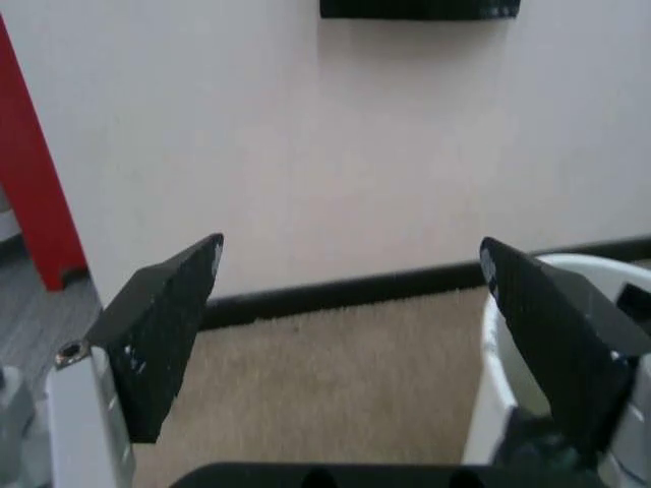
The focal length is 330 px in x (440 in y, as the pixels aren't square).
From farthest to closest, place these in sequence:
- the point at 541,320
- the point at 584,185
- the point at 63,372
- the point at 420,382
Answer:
the point at 584,185 → the point at 420,382 → the point at 541,320 → the point at 63,372

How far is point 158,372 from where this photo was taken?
84 mm

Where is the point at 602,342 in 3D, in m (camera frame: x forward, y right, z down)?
(0.074, 0.062, 0.016)

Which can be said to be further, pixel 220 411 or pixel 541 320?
pixel 220 411

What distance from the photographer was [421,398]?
1.812ft

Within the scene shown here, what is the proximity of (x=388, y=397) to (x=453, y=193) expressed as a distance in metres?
0.308

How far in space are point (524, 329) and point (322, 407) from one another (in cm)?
47.5

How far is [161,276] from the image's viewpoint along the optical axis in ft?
0.299

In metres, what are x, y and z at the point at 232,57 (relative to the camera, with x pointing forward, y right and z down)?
(0.451, -0.130, -0.196)

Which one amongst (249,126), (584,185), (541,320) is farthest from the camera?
(584,185)

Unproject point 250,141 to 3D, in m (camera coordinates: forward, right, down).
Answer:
(0.507, -0.117, -0.121)

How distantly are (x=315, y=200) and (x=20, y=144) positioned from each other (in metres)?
0.531

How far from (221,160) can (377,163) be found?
0.259m

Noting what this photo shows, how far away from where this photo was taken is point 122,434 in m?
0.068

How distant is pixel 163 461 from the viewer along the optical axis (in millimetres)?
469

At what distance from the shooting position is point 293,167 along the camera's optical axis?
539 mm

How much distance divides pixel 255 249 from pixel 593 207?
0.716 metres

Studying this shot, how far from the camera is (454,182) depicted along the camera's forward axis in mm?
614

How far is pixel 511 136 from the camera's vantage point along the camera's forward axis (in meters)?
0.591

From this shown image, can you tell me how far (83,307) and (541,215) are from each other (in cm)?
97.0

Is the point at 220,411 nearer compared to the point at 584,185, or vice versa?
the point at 220,411

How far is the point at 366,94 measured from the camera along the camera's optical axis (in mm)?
511

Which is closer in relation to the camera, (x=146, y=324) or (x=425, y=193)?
(x=146, y=324)
